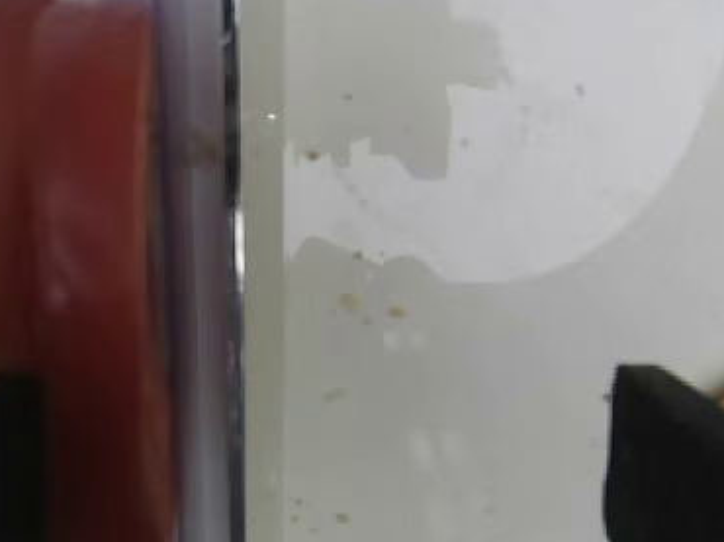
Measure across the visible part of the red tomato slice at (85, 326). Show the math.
Actual size ≈ 1.3 cm
Edges: (35, 329), (150, 324)
Apparent size = √((150 − 35)² + (329 − 324)²) = 115 px
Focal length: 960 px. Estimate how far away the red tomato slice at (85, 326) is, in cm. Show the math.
Depth = focal length × actual size ÷ apparent size = 960 × 1.3 ÷ 115 = 10.9 cm
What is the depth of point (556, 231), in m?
0.180
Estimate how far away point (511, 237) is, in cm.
18.0
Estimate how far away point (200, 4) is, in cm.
15.9
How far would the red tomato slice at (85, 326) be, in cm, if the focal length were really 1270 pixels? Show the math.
Depth = focal length × actual size ÷ apparent size = 1270 × 1.3 ÷ 115 = 14.4 cm
